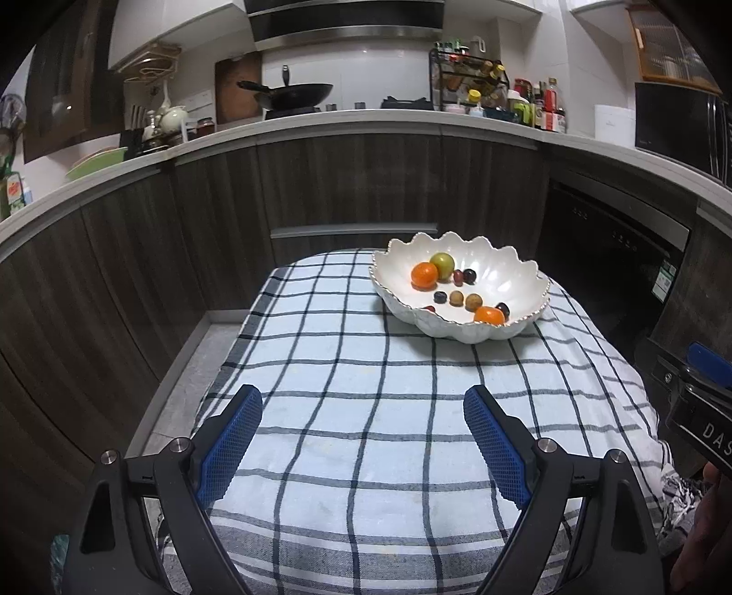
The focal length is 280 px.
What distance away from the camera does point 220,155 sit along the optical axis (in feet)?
2.45

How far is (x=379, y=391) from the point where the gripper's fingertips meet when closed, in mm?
185

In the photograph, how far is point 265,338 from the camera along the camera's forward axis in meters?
0.38

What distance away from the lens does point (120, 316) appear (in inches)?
23.53

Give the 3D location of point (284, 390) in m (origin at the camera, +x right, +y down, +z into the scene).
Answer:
(-0.089, 0.090, 0.307)

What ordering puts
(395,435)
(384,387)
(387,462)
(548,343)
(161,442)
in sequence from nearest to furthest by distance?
1. (387,462)
2. (395,435)
3. (384,387)
4. (548,343)
5. (161,442)

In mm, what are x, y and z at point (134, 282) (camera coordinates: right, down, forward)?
(-705, -93, 659)

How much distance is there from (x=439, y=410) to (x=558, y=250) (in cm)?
79.8

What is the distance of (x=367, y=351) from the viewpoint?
358 millimetres

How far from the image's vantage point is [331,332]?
0.39 meters

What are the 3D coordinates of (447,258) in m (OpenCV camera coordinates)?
(0.146, -0.092, 0.463)

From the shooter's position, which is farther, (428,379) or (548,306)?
(548,306)

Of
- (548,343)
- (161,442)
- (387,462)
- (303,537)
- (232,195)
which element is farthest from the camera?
(232,195)

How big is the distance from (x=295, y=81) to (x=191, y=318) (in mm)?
1197

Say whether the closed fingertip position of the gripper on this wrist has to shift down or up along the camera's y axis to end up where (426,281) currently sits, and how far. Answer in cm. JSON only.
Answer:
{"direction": "up", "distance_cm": 8.4}

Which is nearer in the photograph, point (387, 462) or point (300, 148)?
point (387, 462)

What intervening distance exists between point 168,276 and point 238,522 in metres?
0.94

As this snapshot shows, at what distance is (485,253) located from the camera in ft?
1.59

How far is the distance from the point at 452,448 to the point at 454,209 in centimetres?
81.9

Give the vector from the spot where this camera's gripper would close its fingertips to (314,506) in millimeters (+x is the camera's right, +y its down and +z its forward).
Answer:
(-41, 131, 66)

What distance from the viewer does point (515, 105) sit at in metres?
0.78

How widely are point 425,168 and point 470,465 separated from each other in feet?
2.72

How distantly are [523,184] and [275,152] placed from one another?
839mm

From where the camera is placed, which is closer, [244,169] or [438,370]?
[438,370]

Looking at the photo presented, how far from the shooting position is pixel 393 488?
0.685 feet

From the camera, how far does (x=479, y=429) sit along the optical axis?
0.09 meters

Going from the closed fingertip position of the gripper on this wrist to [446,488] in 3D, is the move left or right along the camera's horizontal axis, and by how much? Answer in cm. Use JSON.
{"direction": "right", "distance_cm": 7.4}
